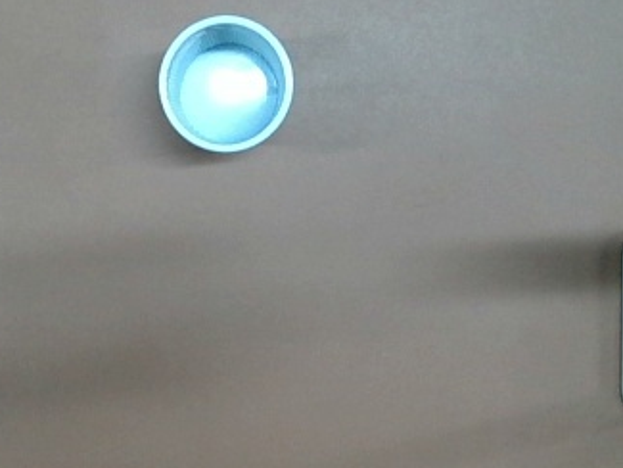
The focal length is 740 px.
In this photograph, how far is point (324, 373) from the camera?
637mm

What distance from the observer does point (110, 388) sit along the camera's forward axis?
24.47 inches

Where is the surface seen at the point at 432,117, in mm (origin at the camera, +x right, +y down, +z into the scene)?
(94, -92, 615)

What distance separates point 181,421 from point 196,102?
0.271m

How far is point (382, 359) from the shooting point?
2.101 ft

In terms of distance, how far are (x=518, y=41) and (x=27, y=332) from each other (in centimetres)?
46.6

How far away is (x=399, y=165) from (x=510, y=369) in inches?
7.87

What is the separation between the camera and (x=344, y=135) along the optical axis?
610mm

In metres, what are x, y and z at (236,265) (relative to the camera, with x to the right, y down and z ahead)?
(-0.063, 0.027, 0.617)

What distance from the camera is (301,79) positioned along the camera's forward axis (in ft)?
1.971

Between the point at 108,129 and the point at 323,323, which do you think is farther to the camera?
the point at 323,323

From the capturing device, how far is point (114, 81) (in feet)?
1.925

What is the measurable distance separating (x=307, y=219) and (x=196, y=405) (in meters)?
0.187

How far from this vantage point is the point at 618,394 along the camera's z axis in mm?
664

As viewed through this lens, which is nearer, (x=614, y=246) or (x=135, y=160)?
(x=135, y=160)

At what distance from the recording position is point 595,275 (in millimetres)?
647

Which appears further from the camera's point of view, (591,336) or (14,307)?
(591,336)
